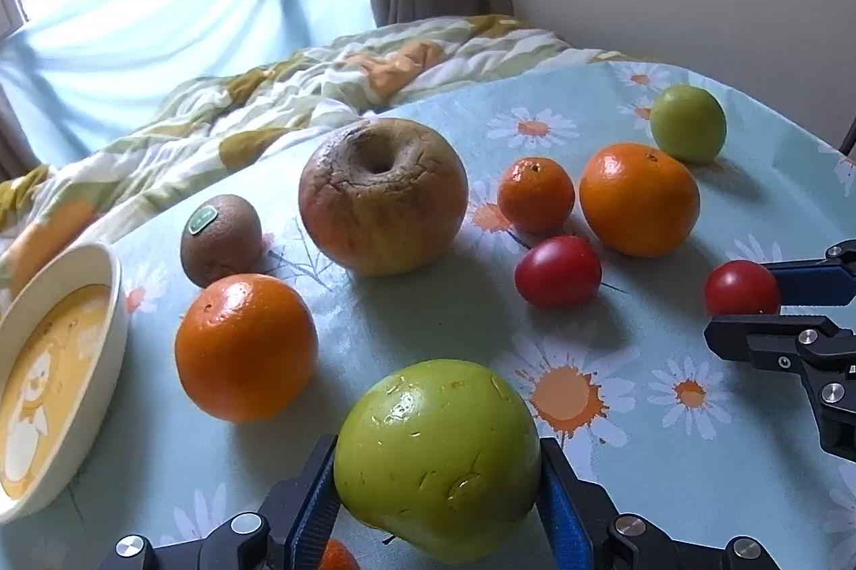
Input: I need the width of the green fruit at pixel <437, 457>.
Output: Somewhere near 5.0 centimeters.
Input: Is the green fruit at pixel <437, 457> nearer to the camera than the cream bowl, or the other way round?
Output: Looks like the green fruit.
